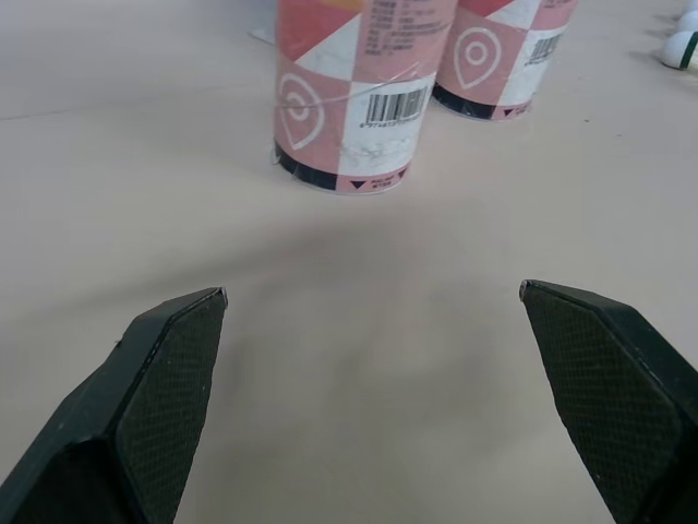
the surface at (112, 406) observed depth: 58 millimeters.
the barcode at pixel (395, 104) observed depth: 155 millimeters.
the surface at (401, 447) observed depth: 107 millimeters.
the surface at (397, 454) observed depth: 105 millimeters.
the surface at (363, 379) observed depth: 119 millimeters.
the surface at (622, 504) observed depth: 66 millimeters.
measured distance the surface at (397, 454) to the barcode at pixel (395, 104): 116 millimeters.
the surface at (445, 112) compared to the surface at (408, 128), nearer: The surface at (408, 128).
